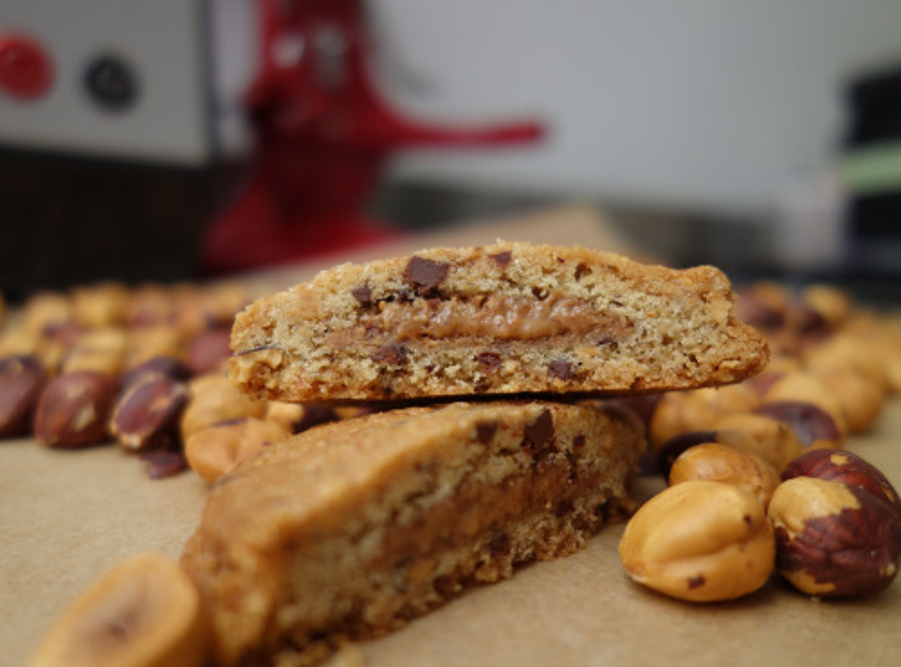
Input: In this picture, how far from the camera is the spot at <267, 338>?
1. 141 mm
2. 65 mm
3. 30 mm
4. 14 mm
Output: 1
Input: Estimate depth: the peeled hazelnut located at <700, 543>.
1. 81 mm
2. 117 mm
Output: 2
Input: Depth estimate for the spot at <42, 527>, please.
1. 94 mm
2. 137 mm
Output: 2
